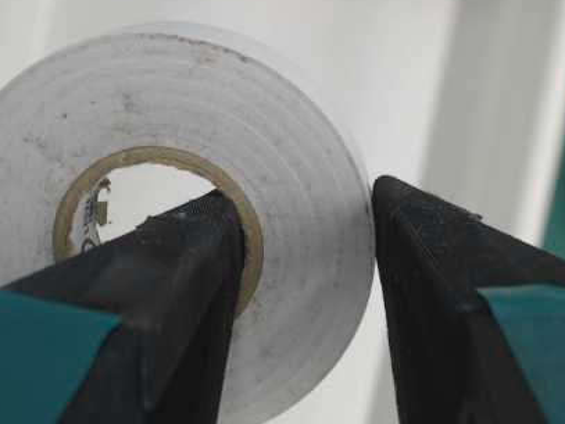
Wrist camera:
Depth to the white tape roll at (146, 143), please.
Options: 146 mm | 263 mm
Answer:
146 mm
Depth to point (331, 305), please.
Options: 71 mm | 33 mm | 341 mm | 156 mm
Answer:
156 mm
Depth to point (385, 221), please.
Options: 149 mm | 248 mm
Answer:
149 mm
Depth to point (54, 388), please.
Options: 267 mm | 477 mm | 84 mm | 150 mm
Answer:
84 mm
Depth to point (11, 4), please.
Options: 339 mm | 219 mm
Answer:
339 mm
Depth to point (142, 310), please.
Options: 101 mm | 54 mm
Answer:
101 mm
